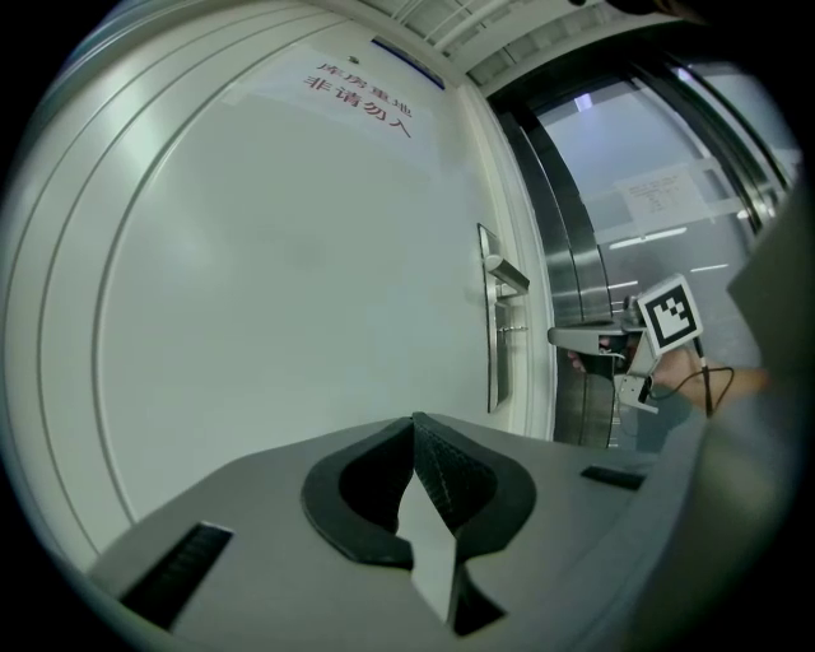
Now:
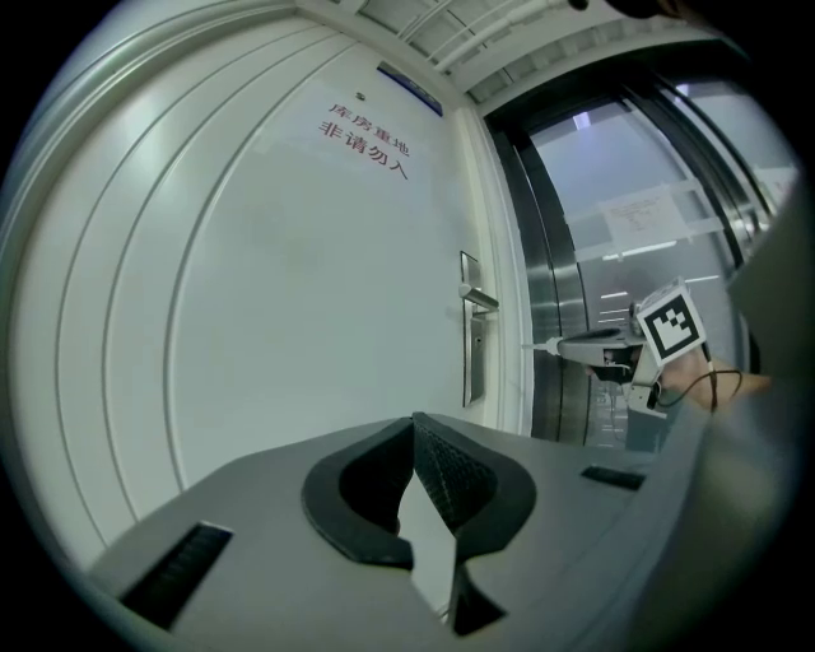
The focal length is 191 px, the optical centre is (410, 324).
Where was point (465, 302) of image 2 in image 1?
[487, 283]
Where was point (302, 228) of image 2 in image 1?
[274, 179]
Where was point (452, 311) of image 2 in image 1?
[473, 293]
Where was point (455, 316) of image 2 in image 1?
[476, 299]
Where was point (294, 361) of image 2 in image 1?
[252, 360]
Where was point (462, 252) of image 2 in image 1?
[480, 225]
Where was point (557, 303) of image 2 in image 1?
[578, 292]
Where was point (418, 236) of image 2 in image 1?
[428, 201]
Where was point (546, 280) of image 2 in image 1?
[567, 267]
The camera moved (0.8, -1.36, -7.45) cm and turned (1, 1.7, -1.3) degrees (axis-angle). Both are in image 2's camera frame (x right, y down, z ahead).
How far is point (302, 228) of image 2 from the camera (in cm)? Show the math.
In image 1: (274, 179)
Lens distortion: too large to triangulate
Depth ≈ 19.6 cm
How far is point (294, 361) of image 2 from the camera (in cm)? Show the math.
In image 1: (252, 360)
Lens distortion: too large to triangulate
Depth ≈ 18.0 cm
